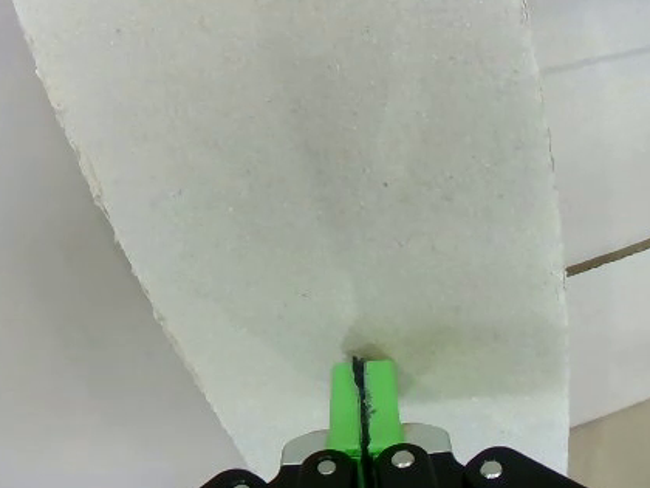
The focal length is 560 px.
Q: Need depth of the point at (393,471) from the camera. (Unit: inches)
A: 3.9 inches
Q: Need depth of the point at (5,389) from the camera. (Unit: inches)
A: 11.6 inches
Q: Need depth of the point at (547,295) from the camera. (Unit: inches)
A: 5.4 inches
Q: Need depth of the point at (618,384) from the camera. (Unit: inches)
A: 11.5 inches
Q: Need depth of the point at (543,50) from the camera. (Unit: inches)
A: 8.0 inches
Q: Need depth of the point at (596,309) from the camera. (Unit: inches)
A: 10.4 inches
